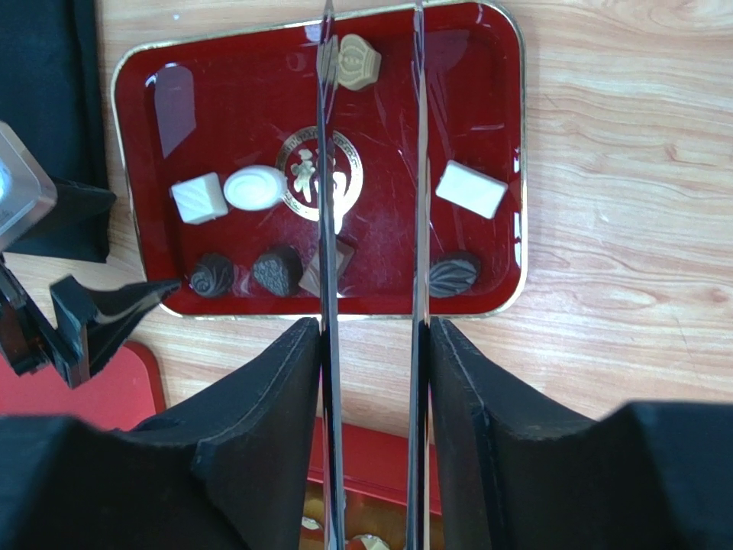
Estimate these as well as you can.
Q1. If the gripper shifted slightly left, as seen from its camera, would its distance to the white cube near (472, 189) become smaller or larger?
A1. larger

Q2. Hit the tray near (214, 94) sideways toward the nearest side edge of the frame. Which way is that, right or left?
A2. left

Q3. If the tray near (214, 94) were dragged vertically to the bottom of the photo, would the bottom-left quarter contain it?
A3. yes

